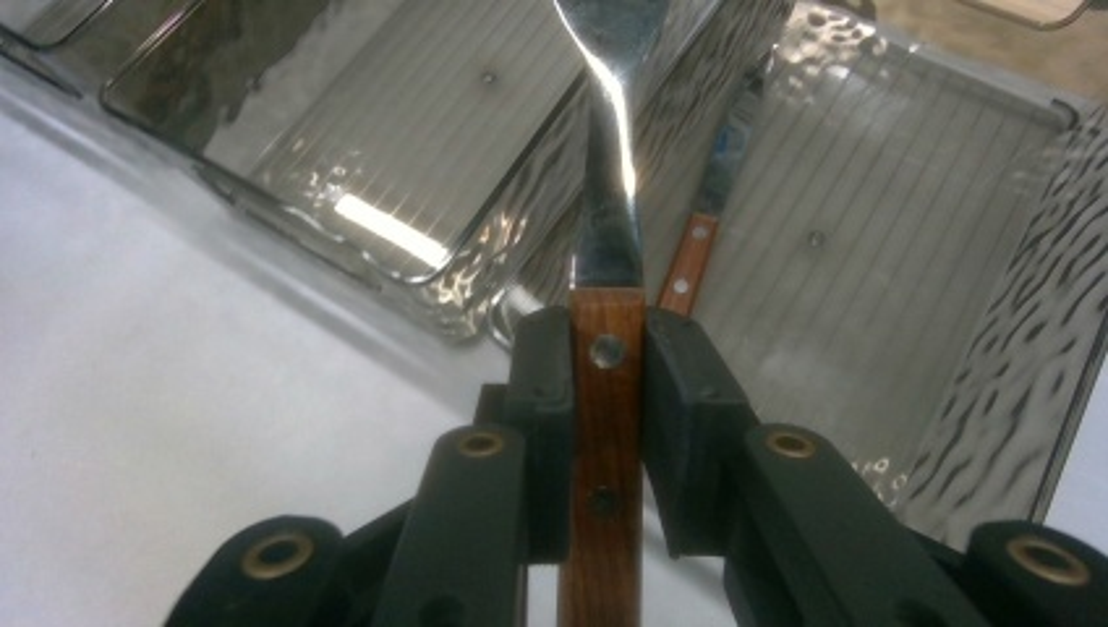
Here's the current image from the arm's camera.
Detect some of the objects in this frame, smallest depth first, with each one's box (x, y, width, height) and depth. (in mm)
metal tray: [494, 3, 614, 540], 248 mm
metal tray: [8, 0, 784, 340], 282 mm

